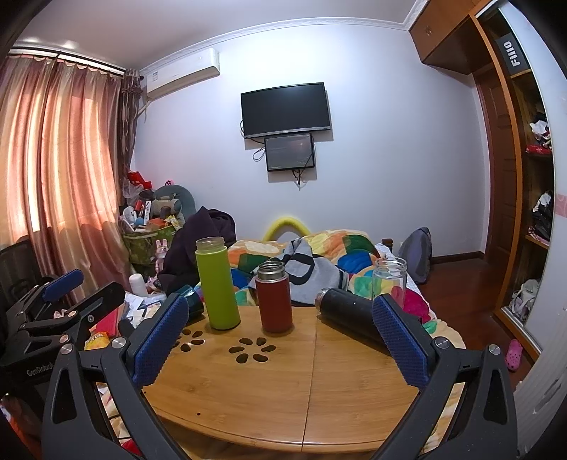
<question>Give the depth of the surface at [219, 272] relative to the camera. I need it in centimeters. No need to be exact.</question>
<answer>I'd say 38 cm.</answer>
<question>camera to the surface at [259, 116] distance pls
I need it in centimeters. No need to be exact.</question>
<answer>Maybe 167 cm.</answer>
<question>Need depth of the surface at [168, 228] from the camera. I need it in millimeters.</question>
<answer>That's 1714 mm.</answer>
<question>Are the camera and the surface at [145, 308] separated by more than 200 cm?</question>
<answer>No</answer>
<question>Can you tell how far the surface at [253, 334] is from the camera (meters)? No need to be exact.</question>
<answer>Close to 0.38 m.</answer>
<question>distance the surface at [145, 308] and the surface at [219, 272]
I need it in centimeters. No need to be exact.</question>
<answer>approx 69 cm</answer>
